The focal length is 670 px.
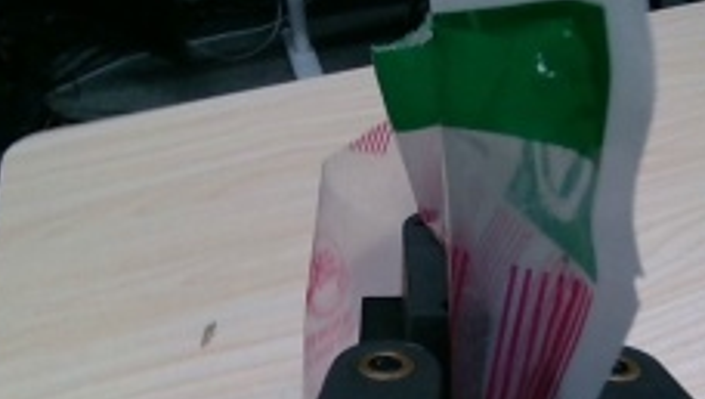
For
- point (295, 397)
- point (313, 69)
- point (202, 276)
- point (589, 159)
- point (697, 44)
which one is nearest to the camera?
point (589, 159)

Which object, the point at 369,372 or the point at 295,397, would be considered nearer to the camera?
the point at 369,372

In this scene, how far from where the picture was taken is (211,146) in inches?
17.78

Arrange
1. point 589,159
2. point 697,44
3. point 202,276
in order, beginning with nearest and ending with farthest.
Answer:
1. point 589,159
2. point 202,276
3. point 697,44

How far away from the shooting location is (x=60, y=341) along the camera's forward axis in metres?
0.334

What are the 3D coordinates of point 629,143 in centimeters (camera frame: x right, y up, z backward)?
(2.6, 0.5, -6.1)

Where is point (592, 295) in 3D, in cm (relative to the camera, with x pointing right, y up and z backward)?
(2.3, -0.9, -6.3)

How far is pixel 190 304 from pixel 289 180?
0.107 m

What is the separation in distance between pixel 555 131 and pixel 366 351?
0.109ft

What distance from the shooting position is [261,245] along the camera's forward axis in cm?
37.4

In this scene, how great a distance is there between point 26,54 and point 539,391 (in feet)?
6.071

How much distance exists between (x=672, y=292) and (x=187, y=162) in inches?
11.73

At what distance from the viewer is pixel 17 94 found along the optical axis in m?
1.580

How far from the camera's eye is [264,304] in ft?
1.117

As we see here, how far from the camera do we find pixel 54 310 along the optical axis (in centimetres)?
35.0

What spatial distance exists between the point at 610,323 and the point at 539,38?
2.9cm

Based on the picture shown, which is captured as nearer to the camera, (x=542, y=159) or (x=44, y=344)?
(x=542, y=159)

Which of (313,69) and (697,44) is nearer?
(697,44)

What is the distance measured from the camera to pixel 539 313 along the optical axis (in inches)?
2.70

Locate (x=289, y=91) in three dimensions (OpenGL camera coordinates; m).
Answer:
(-0.045, 0.077, -0.500)

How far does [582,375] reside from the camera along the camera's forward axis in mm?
64

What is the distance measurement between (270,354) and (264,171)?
0.467 ft

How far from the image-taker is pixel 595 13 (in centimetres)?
6.3
